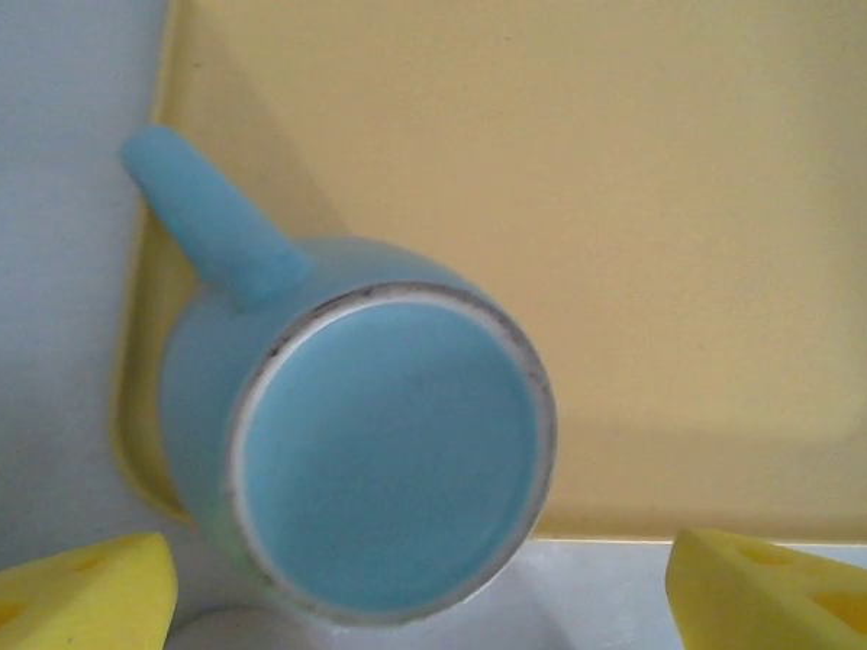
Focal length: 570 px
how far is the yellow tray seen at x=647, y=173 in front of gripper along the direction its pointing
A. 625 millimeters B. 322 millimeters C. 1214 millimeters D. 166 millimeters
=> D. 166 millimeters
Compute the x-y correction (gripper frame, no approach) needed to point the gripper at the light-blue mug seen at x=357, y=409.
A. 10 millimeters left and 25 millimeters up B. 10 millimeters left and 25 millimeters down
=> A. 10 millimeters left and 25 millimeters up
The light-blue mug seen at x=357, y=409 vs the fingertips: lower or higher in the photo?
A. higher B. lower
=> A. higher
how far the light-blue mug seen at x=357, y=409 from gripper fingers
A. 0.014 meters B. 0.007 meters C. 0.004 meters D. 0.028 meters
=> D. 0.028 meters
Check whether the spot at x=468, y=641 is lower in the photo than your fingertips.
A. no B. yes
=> B. yes
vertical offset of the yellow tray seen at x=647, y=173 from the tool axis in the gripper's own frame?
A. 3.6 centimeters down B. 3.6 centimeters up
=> B. 3.6 centimeters up
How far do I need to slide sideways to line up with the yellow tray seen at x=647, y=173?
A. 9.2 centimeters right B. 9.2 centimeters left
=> A. 9.2 centimeters right
